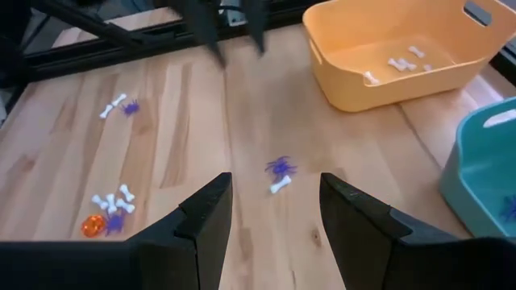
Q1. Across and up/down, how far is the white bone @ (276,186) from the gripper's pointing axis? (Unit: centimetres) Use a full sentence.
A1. The sideways and vertical offset from the gripper's axis to the white bone @ (276,186) is 1.2 centimetres right and 8.6 centimetres down.

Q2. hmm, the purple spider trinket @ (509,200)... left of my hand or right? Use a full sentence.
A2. Measured against the claw, the purple spider trinket @ (509,200) lies right.

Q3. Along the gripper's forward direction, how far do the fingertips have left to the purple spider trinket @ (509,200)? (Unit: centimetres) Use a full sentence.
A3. The approach depth from the fingertips to the purple spider trinket @ (509,200) is about 10.3 centimetres.

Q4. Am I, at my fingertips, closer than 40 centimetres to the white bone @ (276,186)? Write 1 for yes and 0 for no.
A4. 1

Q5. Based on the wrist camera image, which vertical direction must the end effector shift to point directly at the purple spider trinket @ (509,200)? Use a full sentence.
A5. Judging by the wrist camera, the tool tip reaches alignment with the purple spider trinket @ (509,200) by moving down.

